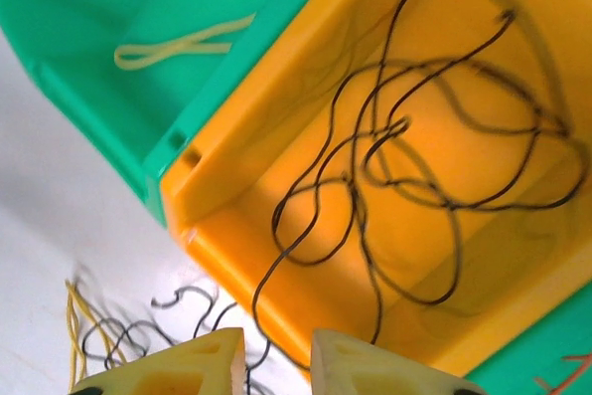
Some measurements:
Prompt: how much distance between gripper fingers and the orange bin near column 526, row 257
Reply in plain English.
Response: Distance from the claw tips to the orange bin is estimated at 9.4 centimetres.

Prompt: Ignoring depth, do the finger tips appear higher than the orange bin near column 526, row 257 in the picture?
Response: No.

